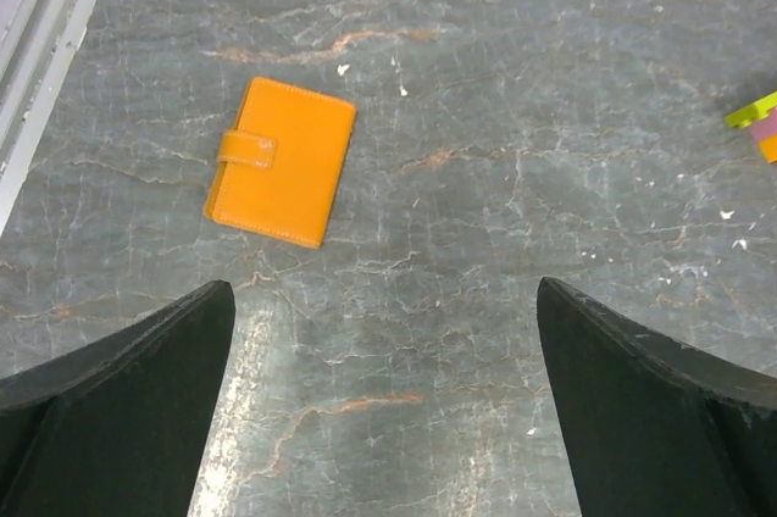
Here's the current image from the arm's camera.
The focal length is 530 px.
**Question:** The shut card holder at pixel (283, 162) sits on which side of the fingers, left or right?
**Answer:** left

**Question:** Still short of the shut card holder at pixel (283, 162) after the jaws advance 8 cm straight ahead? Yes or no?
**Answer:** yes

